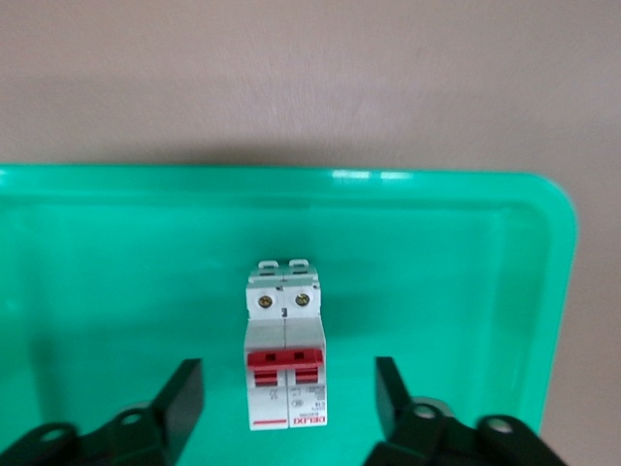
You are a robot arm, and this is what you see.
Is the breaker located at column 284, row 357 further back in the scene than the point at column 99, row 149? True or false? false
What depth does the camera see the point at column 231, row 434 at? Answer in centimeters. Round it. 25 centimeters
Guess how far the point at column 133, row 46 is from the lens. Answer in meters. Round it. 0.19 meters
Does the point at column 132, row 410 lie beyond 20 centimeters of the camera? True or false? false
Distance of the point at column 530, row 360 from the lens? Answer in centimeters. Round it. 22 centimeters
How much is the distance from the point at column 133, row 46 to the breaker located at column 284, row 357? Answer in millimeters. 171 millimeters
